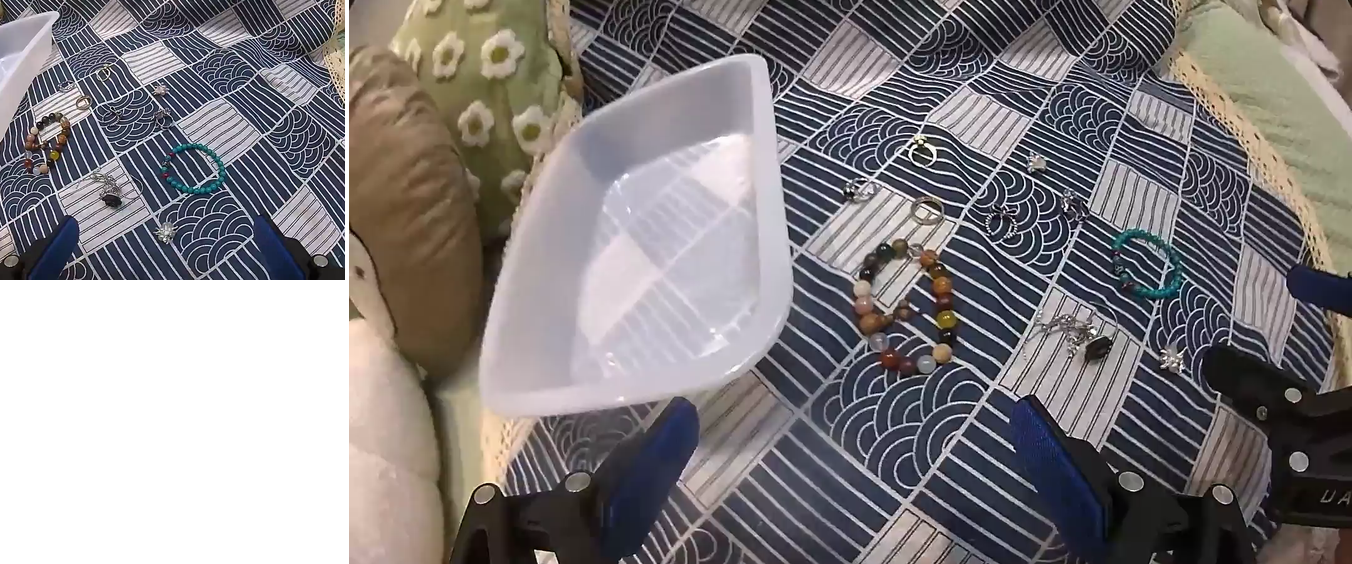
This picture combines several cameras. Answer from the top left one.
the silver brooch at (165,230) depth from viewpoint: 0.177 m.
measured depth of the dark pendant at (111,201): 0.187 m.
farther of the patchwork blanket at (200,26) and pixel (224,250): The patchwork blanket at (200,26).
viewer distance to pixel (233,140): 0.237 m.
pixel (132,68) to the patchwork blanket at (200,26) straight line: 0.155 m.
